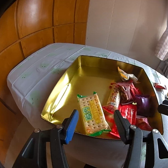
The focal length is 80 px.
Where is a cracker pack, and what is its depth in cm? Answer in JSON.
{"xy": [92, 112], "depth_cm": 17.3}
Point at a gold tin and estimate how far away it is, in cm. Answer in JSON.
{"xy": [75, 72], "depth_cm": 29.5}
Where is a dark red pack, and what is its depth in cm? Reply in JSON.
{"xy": [126, 91], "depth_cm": 21.0}
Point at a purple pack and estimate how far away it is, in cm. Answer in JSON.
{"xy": [143, 104], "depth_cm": 19.0}
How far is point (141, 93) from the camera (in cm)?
24.2
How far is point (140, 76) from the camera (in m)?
0.303
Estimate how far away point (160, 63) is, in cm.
97.3
